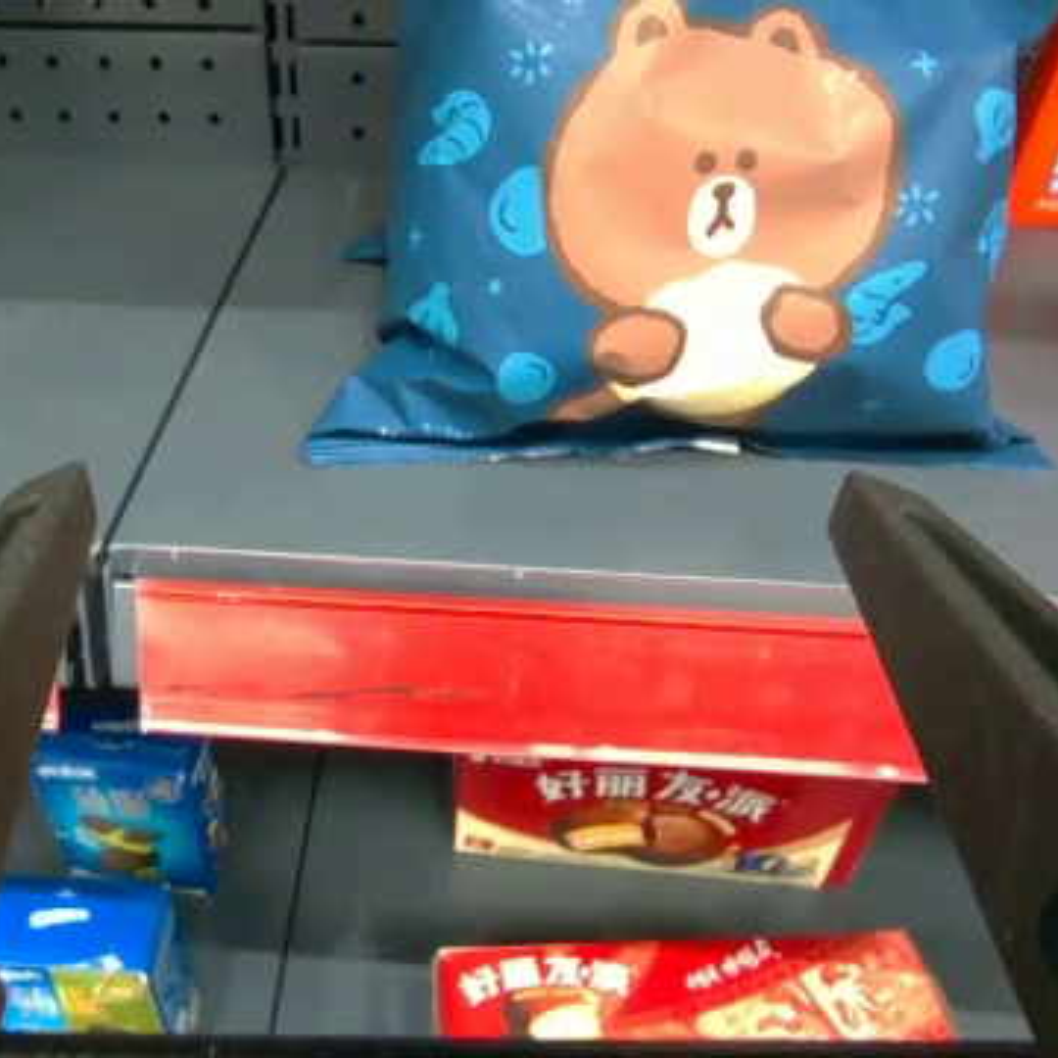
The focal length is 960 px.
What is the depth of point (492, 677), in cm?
24.8
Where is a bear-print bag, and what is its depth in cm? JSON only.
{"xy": [695, 221], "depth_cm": 24.6}
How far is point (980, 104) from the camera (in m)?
0.239
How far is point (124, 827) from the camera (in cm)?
59.8
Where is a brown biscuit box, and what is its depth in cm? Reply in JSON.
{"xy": [689, 821], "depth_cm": 62.0}
